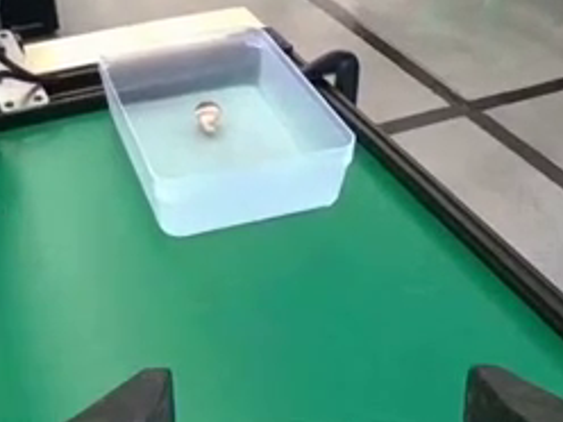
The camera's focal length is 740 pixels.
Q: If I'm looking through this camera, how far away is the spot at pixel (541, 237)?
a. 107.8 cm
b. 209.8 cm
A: b
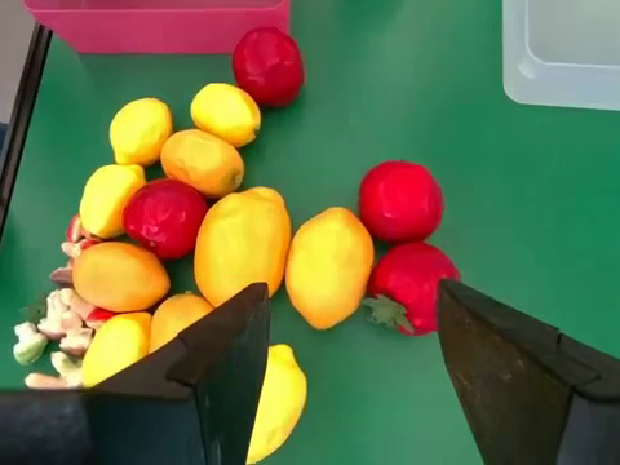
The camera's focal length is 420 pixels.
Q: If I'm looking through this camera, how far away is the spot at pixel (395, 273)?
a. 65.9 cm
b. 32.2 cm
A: b
